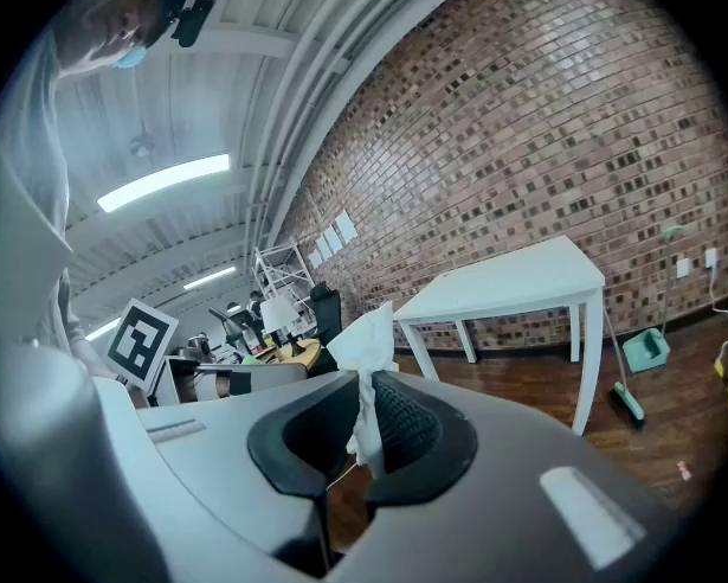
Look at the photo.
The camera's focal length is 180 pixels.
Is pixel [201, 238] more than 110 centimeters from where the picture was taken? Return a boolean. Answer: true
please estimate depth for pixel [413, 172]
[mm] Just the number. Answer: 1022
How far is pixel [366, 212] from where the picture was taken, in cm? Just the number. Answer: 145.2
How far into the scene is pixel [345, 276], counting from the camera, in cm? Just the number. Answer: 204.6
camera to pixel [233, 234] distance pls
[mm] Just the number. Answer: 2933
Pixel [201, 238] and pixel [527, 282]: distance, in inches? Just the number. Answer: 164.3
